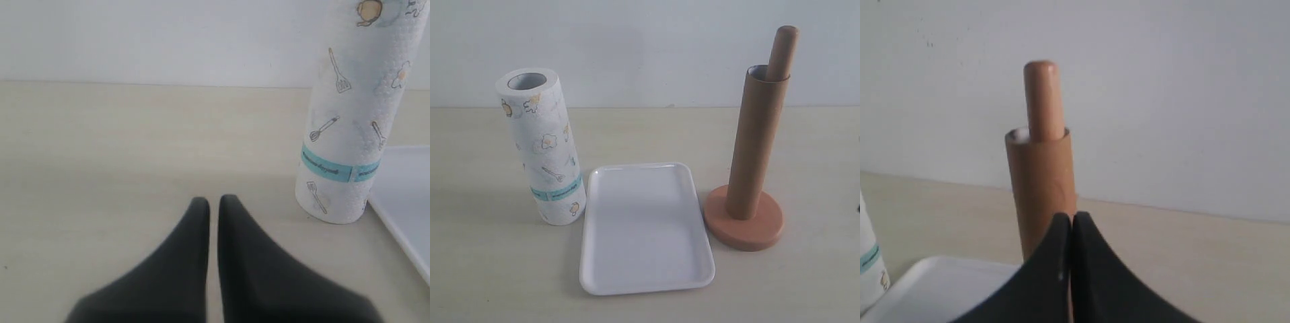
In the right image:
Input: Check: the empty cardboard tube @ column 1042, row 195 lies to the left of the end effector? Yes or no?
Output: yes
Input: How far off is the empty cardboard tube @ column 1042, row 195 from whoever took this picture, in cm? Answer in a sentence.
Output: The distance between the lens and the empty cardboard tube @ column 1042, row 195 is 23.5 cm.
